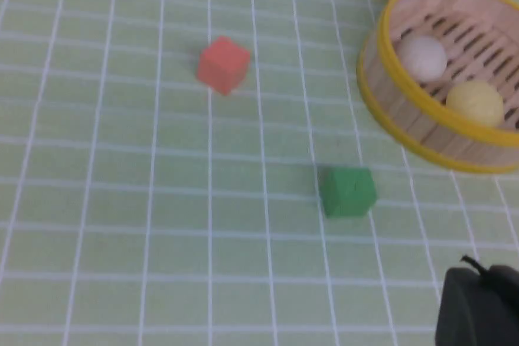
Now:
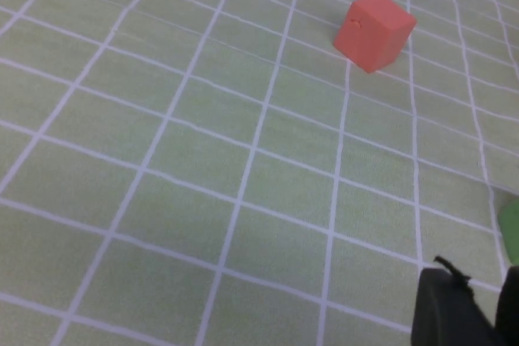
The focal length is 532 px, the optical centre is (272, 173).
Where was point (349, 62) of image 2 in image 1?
[210, 90]
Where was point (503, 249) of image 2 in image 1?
[322, 209]
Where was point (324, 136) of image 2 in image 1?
[197, 162]
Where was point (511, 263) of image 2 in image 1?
[326, 217]
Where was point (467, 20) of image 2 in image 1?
[302, 10]
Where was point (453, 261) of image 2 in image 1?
[289, 228]
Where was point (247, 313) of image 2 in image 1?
[164, 302]
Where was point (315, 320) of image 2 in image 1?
[205, 294]
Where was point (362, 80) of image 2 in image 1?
[221, 104]
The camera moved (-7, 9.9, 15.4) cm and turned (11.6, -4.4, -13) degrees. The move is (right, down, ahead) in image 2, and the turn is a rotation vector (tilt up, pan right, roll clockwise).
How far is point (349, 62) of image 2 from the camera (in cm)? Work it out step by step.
Match in image 1: (210, 90)
Lens distortion: small
Without the rotation = (210, 90) rotated by (-11.6, 4.4, 13) degrees = (259, 191)
Shift in y = 191 - 62 = 129 px
Pixels from centre = 191 - 173 = 18 px
Depth = (focal length * move down - pixels from centre * move ahead) / shift = (532 * 9.9 - 18 * 15.4) / 129 = (5266.8 - 277.2) / 129 = 4989.6 / 129 = 38.7 cm
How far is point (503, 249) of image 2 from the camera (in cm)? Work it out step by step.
Match in image 1: (322, 209)
Lens distortion: small
Without the rotation = (322, 209) rotated by (-11.6, 4.4, 13) degrees = (344, 336)
Shift in x = 344 - 503 = -159 px
Pixels from centre = 344 - 272 = 72 px
Depth = (focal length * move right - pixels from centre * move ahead) / shift = (532 * (-7) - 72 * 15.4) / (-159) = (-3724 - 1108.8) / (-159) = -4832.8 / (-159) = 30.4 cm
